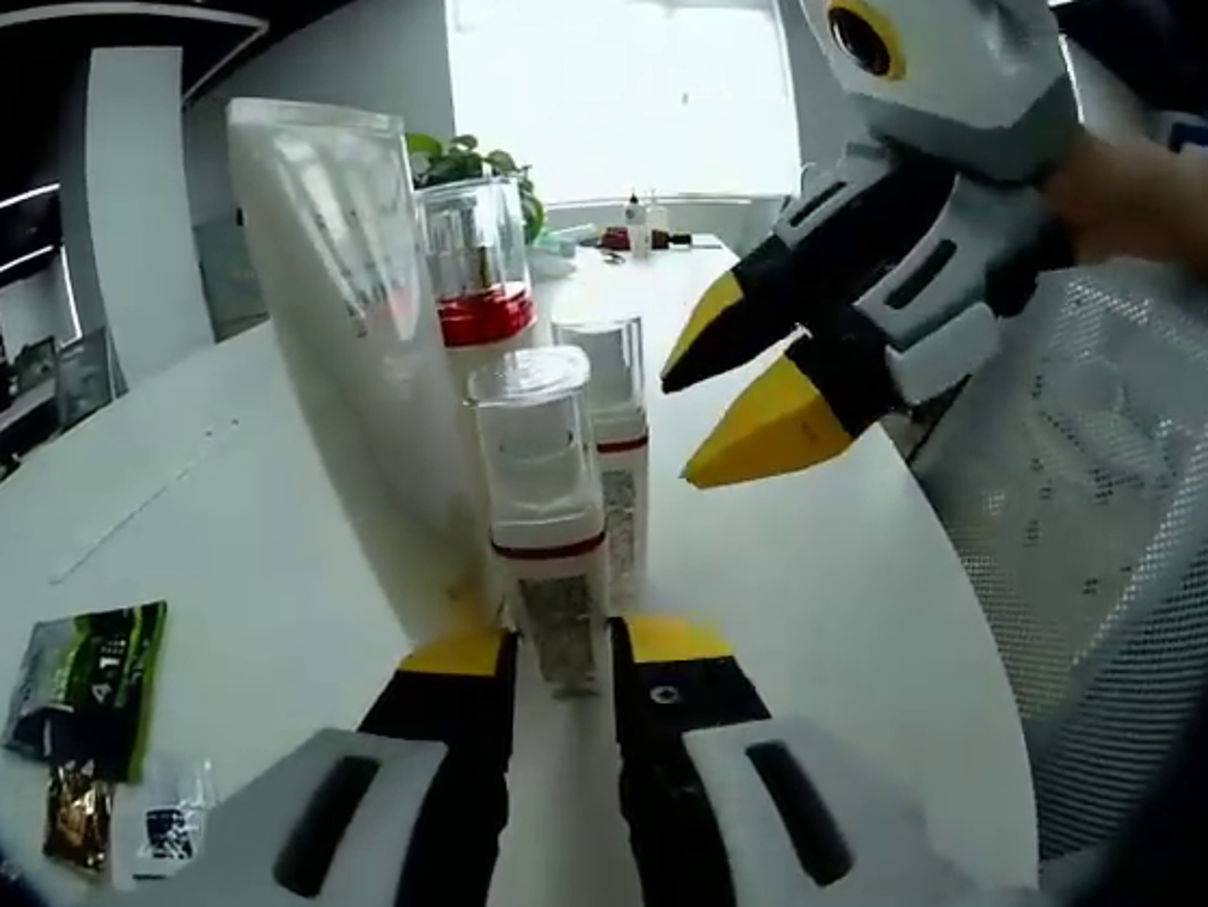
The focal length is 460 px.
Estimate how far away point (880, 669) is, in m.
0.123
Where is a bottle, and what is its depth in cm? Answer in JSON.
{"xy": [527, 397], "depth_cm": 8.7}
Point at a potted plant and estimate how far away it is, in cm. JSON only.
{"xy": [453, 161], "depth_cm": 80.8}
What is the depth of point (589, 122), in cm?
201.6
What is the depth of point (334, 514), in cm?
25.5
